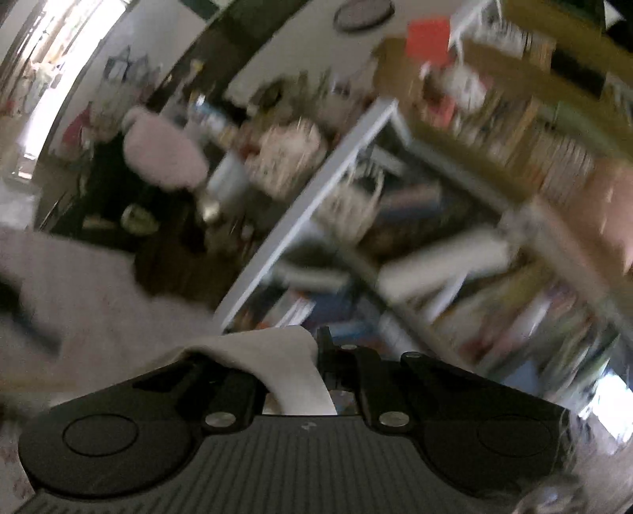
distance from camera to pixel <394, 495>: 3.5cm
distance from camera to pixel <74, 278>: 41.8cm
distance from camera to pixel <65, 245>: 45.2cm
distance from camera to pixel <436, 136>: 49.9cm
distance from camera to pixel <222, 58>: 165.4cm
distance from camera to pixel <276, 491>: 3.7cm
pixel <129, 361> depth estimate: 38.8cm
line length pixel <65, 245> to pixel <222, 58>: 185.1cm
